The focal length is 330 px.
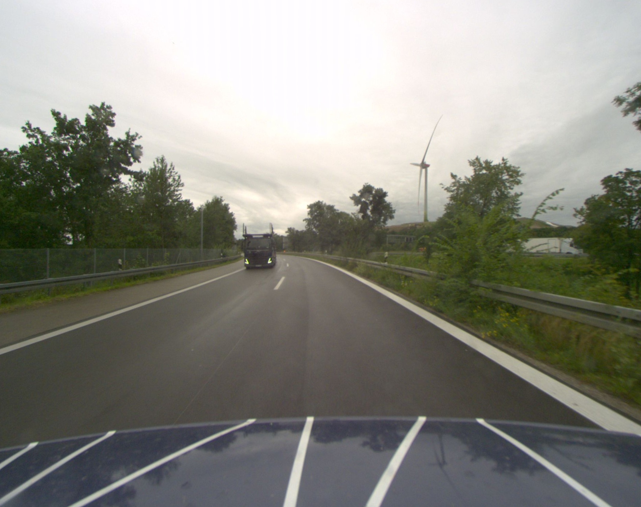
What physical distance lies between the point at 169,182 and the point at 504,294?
36.5 metres

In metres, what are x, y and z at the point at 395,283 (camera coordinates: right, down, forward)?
(2.74, 1.09, 12.33)

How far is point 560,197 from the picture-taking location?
5468mm

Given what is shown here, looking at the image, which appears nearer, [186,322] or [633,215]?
[186,322]

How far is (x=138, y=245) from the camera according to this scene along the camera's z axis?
1021 inches

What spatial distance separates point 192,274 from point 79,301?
12.9 meters

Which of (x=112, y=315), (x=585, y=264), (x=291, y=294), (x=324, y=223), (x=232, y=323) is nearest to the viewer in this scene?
(x=232, y=323)

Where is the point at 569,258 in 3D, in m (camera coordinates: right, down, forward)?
(37.40, 0.68, 51.10)

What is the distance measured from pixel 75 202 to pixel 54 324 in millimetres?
14587

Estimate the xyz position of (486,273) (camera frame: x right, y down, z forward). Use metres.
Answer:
(3.77, 0.46, 7.69)

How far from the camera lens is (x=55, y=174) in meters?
17.9

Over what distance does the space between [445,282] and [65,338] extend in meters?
8.52

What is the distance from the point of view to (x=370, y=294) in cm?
1120

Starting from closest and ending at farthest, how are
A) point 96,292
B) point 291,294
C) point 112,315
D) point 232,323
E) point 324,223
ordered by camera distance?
1. point 232,323
2. point 112,315
3. point 291,294
4. point 96,292
5. point 324,223

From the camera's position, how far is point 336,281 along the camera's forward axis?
15.7 m

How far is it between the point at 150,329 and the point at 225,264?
32458 mm

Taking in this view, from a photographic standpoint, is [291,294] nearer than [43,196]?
Yes

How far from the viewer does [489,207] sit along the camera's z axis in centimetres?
3125

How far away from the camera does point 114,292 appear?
1461cm

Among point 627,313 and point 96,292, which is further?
point 627,313

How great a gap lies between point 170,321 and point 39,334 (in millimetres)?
2718

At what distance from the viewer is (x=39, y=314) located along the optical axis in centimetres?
967

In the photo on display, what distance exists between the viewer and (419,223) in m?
65.1
